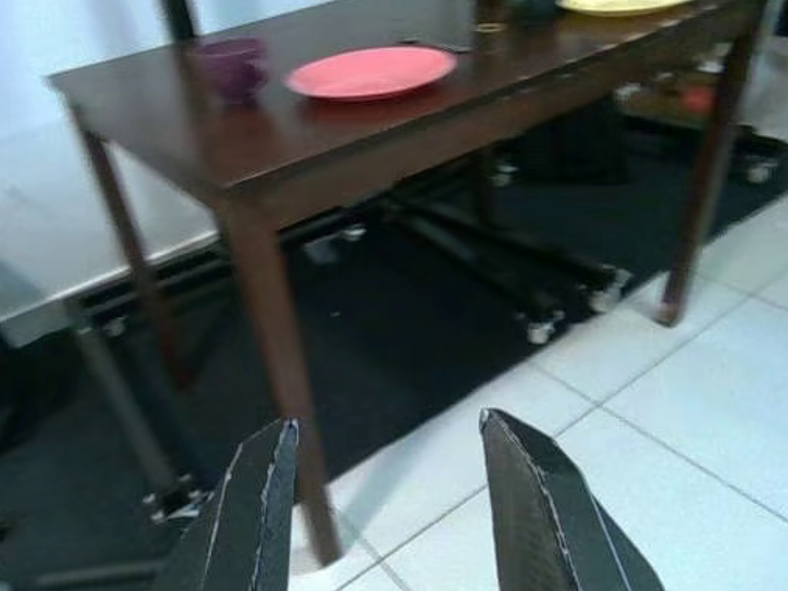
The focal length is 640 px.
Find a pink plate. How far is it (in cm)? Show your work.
Location: (394, 70)
Endpoints: (285, 82), (455, 65)
Span in the image = sqrt((455 - 285)^2 + (82 - 65)^2) = 171 px
Actual span: about 20.6 cm
Distance = focal length * actual span / span in the image = 640 * 20.6 / 171 = 77.1 cm
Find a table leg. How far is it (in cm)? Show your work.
Location: (718, 140)
Endpoints: (671, 326), (744, 33)
Span in the image = sqrt((744 - 671)^2 + (326 - 33)^2) = 302 px
Actual span: about 56.0 cm
Distance = focal length * actual span / span in the image = 640 * 56.0 / 302 = 118.7 cm
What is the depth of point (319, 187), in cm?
63.1
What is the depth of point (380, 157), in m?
0.643
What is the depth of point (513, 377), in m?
1.277
